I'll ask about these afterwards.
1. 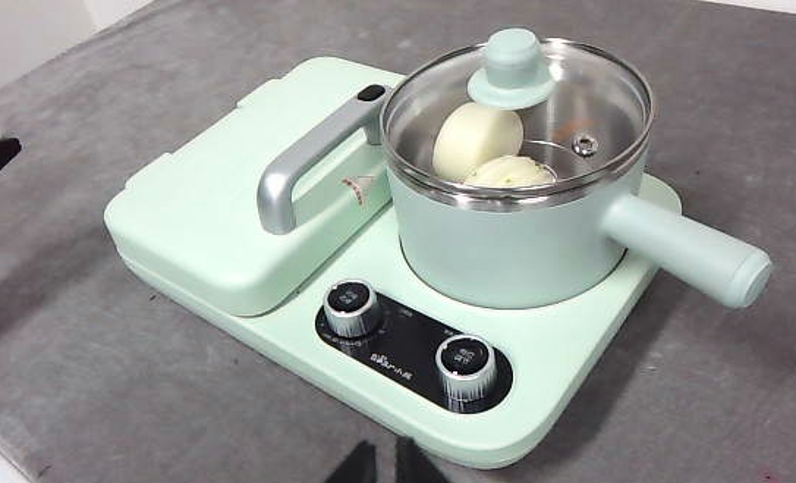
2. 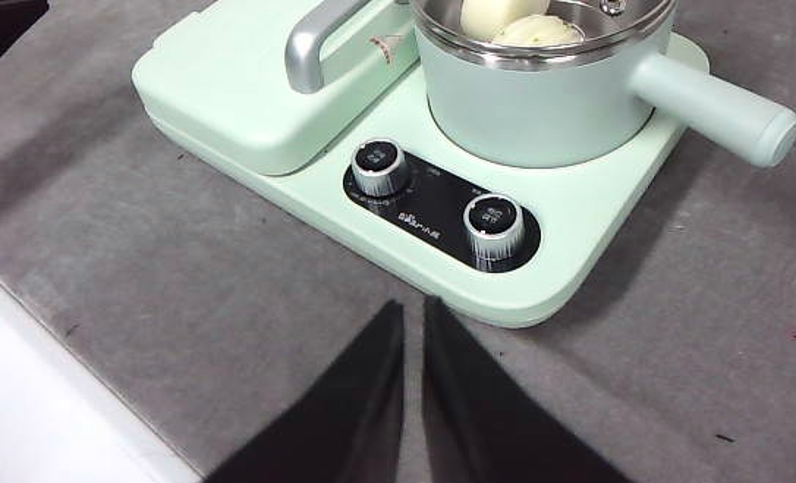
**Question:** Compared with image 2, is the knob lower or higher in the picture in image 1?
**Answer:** lower

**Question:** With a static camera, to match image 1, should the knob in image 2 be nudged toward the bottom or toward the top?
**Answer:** toward the bottom

